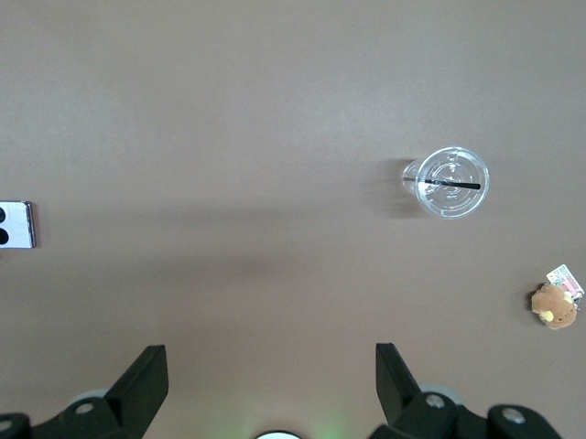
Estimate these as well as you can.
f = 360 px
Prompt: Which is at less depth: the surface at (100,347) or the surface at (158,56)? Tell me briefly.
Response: The surface at (158,56), it seems.

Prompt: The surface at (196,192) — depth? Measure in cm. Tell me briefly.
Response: Close to 62.6 centimeters.

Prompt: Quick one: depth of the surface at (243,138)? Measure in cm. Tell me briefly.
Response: Close to 60.5 centimeters.

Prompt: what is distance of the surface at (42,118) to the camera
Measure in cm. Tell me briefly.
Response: It's about 61.2 centimeters away.

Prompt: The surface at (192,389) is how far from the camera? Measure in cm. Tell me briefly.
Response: Roughly 70.0 centimeters from the viewpoint.

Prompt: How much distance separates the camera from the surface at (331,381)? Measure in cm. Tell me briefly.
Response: About 68.5 centimeters from the camera.

